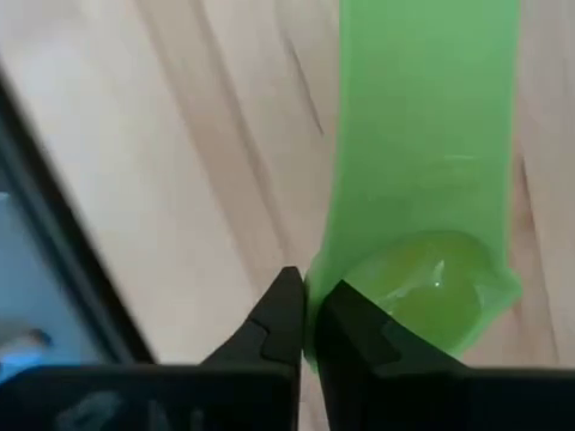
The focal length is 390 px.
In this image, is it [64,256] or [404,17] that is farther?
[64,256]

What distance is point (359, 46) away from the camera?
12.5 centimetres

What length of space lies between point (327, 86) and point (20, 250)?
15.1cm

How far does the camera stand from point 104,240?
0.539 ft

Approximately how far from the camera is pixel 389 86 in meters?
0.13

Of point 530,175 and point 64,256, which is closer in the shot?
point 530,175

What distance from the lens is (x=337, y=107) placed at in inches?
5.25

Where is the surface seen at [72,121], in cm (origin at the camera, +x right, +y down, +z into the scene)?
(-8.5, -3.7, 14.8)

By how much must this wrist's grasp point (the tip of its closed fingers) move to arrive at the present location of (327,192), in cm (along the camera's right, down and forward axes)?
(0.9, -2.6, 3.4)

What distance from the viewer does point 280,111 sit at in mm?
137

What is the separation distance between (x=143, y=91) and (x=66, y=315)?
0.367 feet

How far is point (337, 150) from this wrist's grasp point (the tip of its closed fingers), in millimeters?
50

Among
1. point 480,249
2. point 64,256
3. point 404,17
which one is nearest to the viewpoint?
point 404,17

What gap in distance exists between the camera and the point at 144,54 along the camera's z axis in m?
0.14

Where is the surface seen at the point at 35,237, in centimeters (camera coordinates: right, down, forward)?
(-11.1, 1.0, 16.3)

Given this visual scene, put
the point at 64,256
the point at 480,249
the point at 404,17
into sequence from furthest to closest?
the point at 64,256
the point at 480,249
the point at 404,17

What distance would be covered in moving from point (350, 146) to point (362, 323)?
3.07 inches

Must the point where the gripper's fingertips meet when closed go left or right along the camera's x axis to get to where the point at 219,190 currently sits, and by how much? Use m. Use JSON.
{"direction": "left", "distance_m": 0.032}

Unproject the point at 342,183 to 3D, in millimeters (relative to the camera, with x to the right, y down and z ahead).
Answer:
(19, -11, 139)

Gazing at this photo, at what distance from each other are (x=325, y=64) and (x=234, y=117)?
0.04 m

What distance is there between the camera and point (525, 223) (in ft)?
0.45

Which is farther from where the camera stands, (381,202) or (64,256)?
(64,256)

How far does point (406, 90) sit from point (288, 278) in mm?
77

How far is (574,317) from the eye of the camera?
0.482 ft

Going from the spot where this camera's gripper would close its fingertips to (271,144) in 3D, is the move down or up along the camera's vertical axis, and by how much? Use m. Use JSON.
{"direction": "up", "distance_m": 0.044}

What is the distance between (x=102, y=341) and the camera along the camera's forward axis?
18.0cm

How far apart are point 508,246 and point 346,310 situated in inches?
3.68
